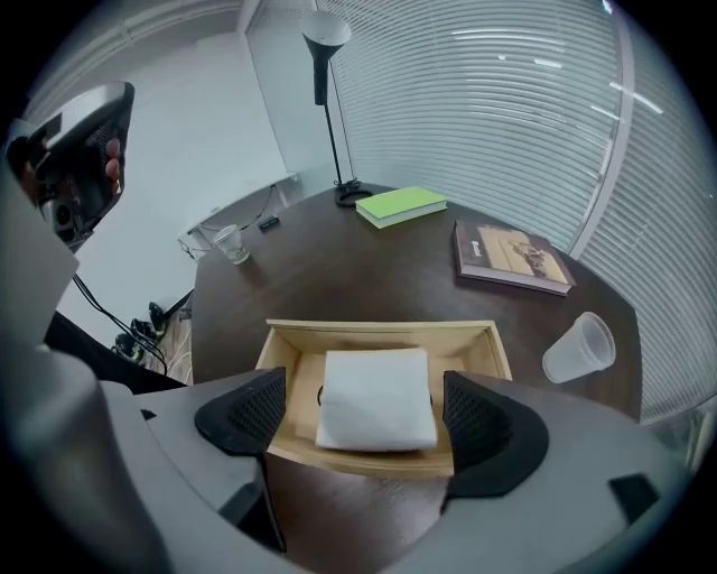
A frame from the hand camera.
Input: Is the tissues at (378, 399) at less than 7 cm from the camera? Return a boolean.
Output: false
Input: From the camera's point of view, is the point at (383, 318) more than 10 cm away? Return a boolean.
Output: true
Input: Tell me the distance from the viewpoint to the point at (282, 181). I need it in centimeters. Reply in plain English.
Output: In camera coordinates, the point at (282, 181) has a depth of 140.5 cm.
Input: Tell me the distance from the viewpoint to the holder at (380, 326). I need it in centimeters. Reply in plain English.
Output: The holder at (380, 326) has a depth from the camera of 14.9 cm.
